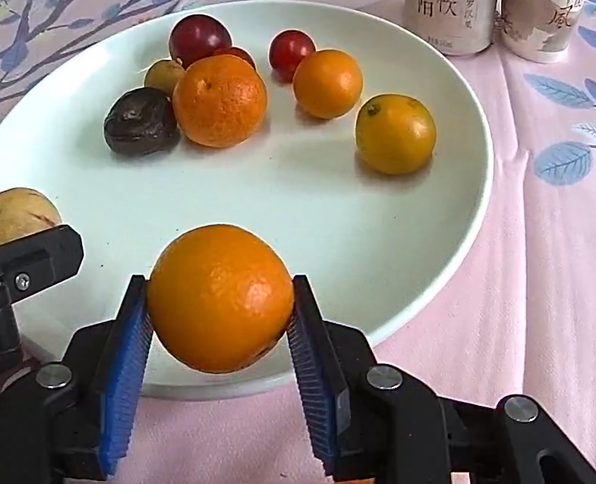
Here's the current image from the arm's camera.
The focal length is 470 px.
Query: Is the spot at (332, 315) in excess of 8.2 cm from the lens?
Result: yes
Query: How much distance separates the camera from the orange @ (220, 299), in centimetres?
Result: 9.8 cm
Query: Compare the spot at (424, 224) with the spot at (48, 4): which one is closer to the camera?
Result: the spot at (424, 224)
Query: At what distance from the camera does the spot at (196, 158) appear, in centimetres?
Result: 23.6 cm
